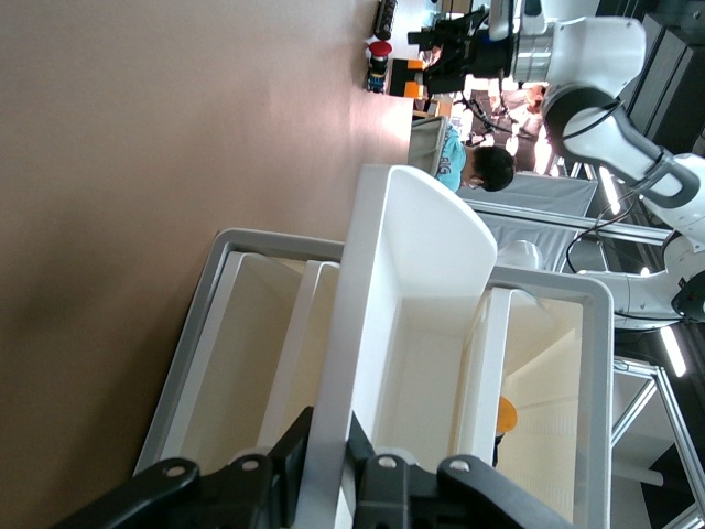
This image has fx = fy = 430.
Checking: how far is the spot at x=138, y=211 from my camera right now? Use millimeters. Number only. 251
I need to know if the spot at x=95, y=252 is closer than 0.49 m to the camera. Yes
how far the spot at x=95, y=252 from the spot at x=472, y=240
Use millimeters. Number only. 200
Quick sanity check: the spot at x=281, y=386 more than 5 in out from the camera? Yes
